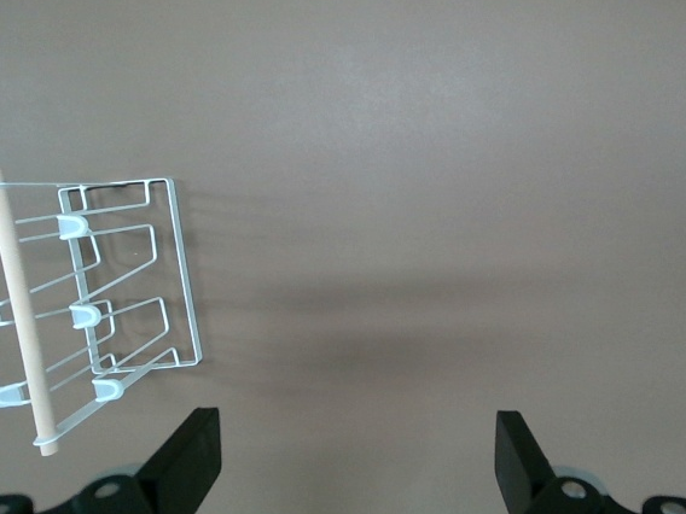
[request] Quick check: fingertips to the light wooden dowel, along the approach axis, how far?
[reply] around 0.223 meters
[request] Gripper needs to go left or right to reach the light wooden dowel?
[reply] left
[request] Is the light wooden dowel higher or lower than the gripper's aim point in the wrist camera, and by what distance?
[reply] up: 0.040 meters
